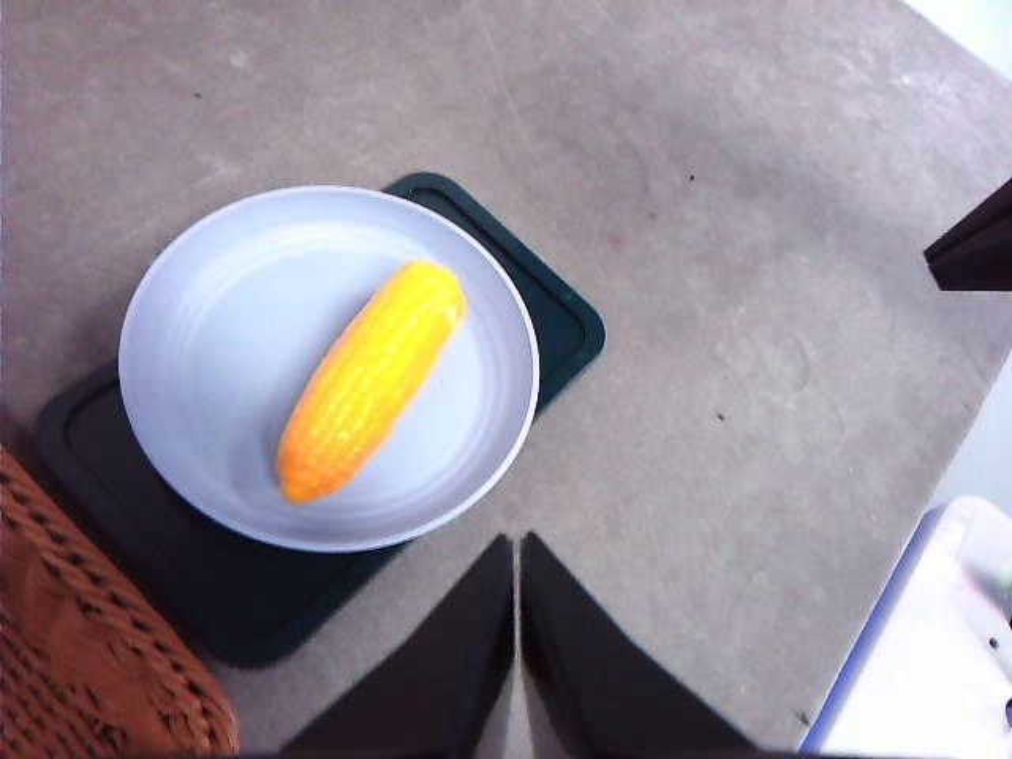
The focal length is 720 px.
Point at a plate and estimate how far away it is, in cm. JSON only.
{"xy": [207, 317], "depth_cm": 37.0}
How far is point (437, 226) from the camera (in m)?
0.408
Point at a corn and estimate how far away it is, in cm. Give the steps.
Location: (370, 377)
Opposite edges: (284, 495), (446, 269)
Apparent size = √((446 − 284)² + (495 − 269)²) = 278 px
Actual size ≈ 14.2 cm
Depth = focal length × actual size / apparent size = 720 × 14.2 / 278 = 36.8 cm
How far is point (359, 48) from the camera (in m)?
0.504
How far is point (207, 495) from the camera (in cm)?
32.1
